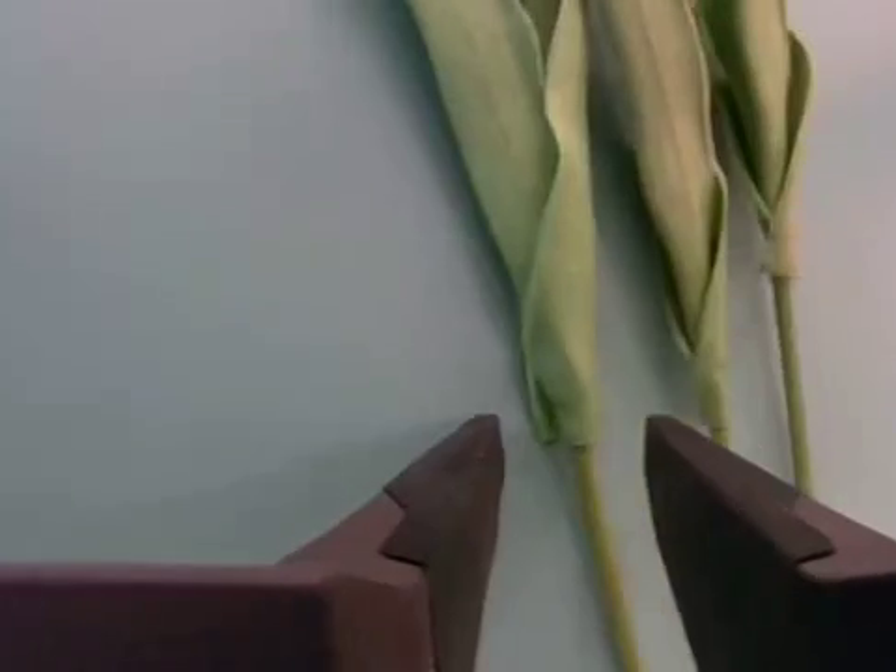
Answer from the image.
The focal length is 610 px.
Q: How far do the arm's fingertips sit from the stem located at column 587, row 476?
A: Around 0.6 centimetres
